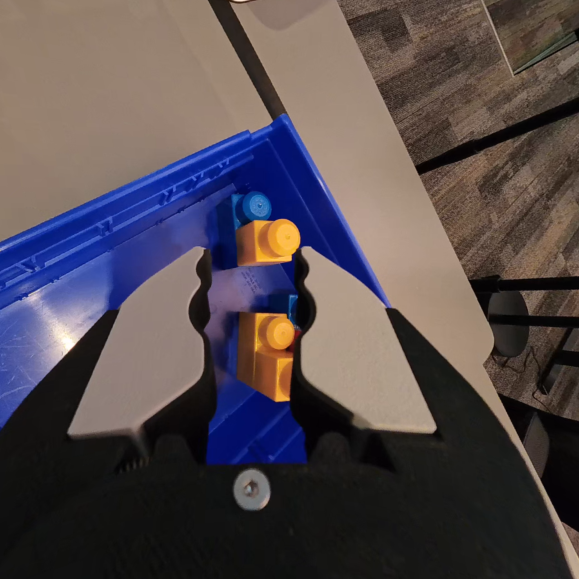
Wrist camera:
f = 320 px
From the camera's viewpoint, the closer of the spot at <200, 96> and the blue plastic bin at <2, 336> is the blue plastic bin at <2, 336>.
From the camera's viewpoint, the closer of the spot at <178, 8> and the spot at <49, 154> is the spot at <49, 154>.
From the camera's viewpoint, the closer of the spot at <342, 334> and the spot at <238, 460> is the spot at <342, 334>.
From the camera's viewpoint, the closer of the spot at <123, 119> and the spot at <453, 484> is the spot at <453, 484>.
The distance separating the spot at <238, 460> and the spot at <123, 119> is roughly 29.8 centimetres.
